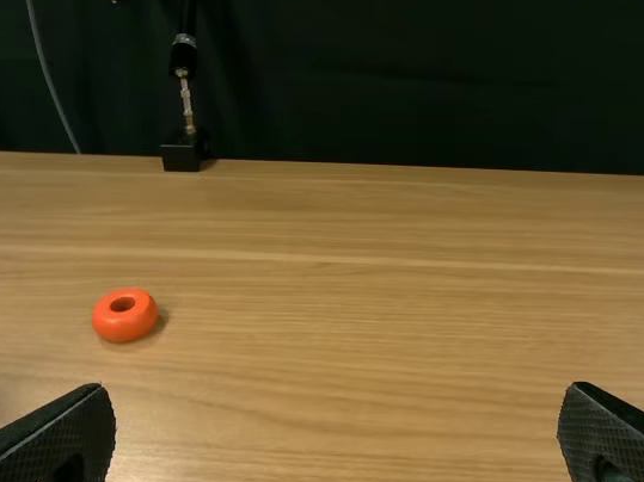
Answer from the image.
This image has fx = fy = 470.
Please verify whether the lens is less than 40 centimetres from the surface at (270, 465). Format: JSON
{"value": true}

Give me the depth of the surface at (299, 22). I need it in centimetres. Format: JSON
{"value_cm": 63}

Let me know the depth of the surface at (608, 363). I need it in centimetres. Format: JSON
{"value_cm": 31}

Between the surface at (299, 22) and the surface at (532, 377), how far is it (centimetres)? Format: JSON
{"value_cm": 54}

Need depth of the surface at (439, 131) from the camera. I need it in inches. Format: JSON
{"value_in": 27}

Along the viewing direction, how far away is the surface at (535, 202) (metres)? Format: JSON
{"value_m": 0.52}

